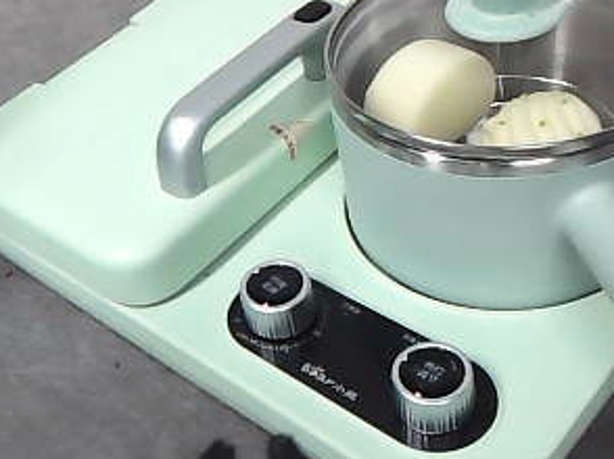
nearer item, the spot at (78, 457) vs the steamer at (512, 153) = the steamer at (512, 153)
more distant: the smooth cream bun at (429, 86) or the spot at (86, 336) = the spot at (86, 336)
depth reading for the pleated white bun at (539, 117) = 41 cm
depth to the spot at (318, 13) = 49 cm
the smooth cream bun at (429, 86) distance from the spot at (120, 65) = 20 cm
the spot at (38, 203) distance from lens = 47 cm
